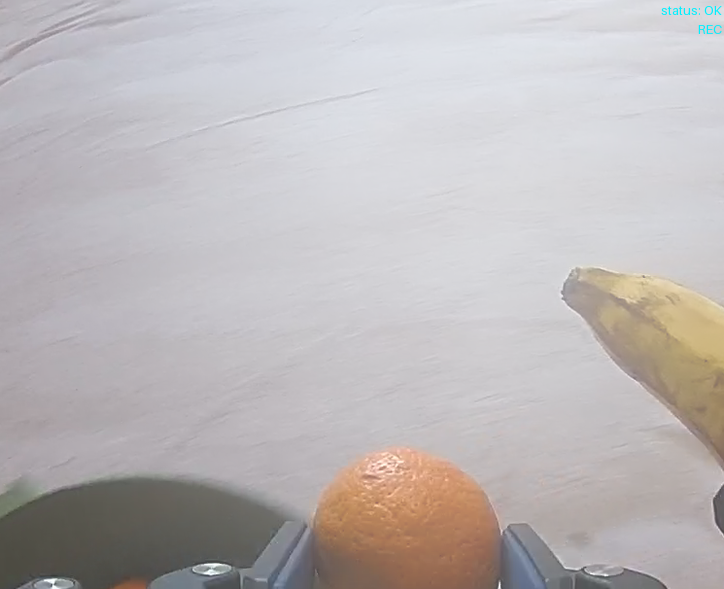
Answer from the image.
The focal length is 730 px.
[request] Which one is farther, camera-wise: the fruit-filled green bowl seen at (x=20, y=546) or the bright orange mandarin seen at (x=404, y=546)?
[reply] the fruit-filled green bowl
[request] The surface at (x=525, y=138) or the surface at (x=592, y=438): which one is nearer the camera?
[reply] the surface at (x=592, y=438)
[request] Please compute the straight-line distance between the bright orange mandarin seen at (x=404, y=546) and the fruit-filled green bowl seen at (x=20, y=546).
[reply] 7.4 inches
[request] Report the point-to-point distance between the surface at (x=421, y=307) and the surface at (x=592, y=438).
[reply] 5.2 inches
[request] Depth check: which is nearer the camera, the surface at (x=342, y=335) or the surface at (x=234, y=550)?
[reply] the surface at (x=234, y=550)
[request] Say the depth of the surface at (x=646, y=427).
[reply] 13.9 inches
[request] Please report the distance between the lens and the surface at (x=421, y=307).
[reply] 17.0 inches
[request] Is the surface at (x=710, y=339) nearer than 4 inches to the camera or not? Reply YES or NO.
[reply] NO
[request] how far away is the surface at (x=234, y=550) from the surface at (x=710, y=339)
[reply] 7.2 inches
